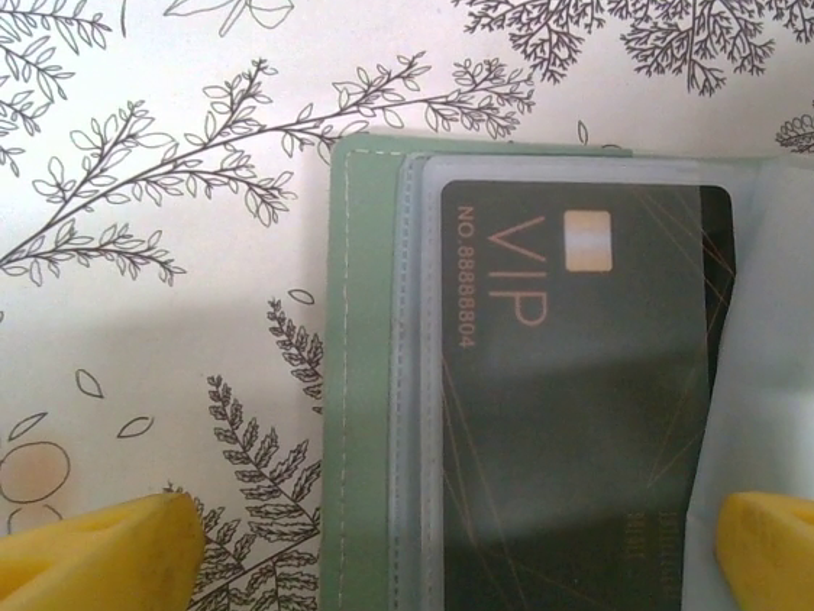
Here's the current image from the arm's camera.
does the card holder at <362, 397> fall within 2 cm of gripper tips No
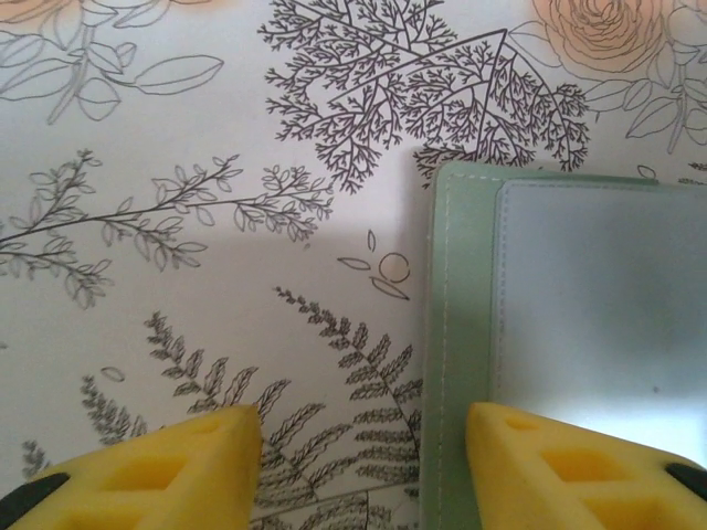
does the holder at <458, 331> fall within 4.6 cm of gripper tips Yes
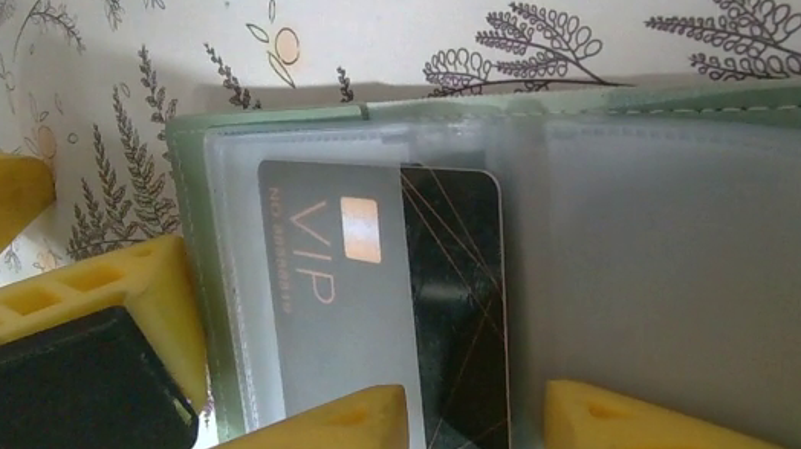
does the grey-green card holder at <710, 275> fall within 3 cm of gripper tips No
